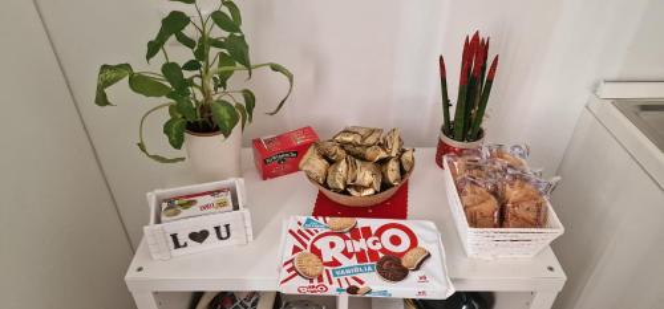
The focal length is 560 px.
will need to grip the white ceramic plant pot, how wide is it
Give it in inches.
Close to 4.0 inches.
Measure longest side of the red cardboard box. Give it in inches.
Probably 5.5 inches.
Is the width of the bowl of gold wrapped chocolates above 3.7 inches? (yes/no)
Yes
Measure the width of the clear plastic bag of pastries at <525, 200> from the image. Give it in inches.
3.8 inches
